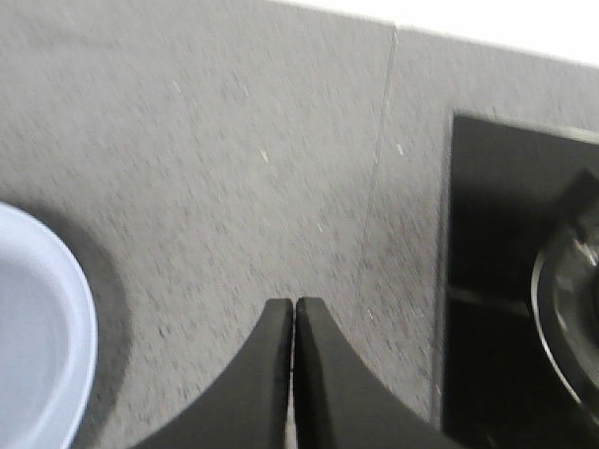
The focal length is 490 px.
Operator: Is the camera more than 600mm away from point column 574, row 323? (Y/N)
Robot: N
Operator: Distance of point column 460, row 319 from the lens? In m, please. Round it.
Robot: 0.34m
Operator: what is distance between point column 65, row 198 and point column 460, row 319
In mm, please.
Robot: 298mm
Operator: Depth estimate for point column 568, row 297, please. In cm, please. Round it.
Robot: 34cm
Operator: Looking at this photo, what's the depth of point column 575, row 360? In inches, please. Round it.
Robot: 13in
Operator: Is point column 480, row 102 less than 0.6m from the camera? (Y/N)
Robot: Y
